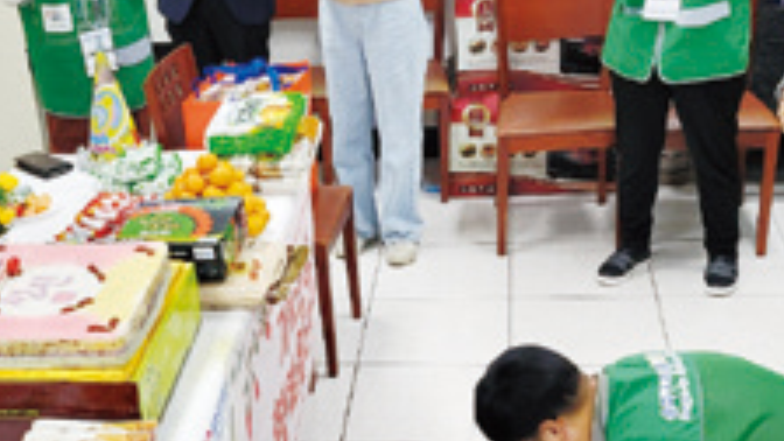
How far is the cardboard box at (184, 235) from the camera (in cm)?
238.5
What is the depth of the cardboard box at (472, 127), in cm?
475.8
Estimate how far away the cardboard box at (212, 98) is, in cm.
335.9
